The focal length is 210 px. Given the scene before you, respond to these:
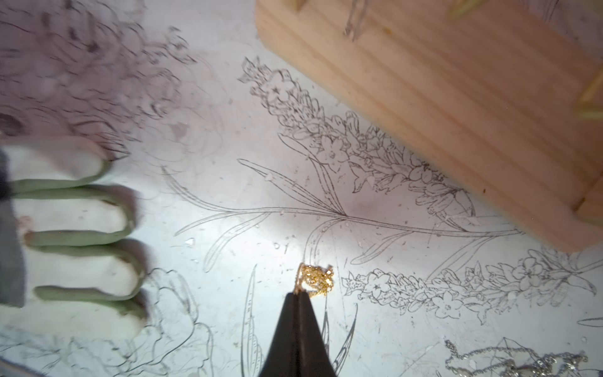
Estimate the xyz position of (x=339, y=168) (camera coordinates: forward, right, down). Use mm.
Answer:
(145, 30, -11)

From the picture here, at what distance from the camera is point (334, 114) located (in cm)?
14.0

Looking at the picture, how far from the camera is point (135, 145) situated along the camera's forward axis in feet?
0.494

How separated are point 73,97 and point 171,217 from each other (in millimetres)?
104

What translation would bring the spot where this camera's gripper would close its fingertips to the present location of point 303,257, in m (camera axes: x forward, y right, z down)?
(0.059, 0.005, -0.002)

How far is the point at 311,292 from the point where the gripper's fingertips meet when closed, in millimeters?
66

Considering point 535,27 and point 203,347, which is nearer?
point 535,27

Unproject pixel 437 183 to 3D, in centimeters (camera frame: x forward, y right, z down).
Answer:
(14.2, 9.5, -0.1)

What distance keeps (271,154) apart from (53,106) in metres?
0.160

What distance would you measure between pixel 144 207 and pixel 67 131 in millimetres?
74

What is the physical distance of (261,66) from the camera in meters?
0.139

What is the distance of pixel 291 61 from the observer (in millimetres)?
134

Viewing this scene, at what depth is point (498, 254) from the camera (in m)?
0.146

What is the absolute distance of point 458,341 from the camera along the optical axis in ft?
0.510

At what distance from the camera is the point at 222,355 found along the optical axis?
0.168 m

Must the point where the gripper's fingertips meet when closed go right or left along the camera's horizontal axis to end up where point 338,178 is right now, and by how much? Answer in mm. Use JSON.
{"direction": "right", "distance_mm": 28}

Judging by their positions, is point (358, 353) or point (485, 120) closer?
point (485, 120)

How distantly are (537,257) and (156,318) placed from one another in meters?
0.281

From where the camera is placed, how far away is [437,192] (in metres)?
0.143

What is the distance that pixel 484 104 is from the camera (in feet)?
0.405

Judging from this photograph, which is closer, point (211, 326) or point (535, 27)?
point (535, 27)

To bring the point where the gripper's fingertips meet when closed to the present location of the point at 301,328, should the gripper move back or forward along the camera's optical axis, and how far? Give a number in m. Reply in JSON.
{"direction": "back", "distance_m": 0.023}

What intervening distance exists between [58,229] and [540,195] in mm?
323

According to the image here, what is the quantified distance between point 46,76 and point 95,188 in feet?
0.257

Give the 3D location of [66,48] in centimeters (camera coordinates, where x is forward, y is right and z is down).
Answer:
(14.5, -15.8, -8.7)
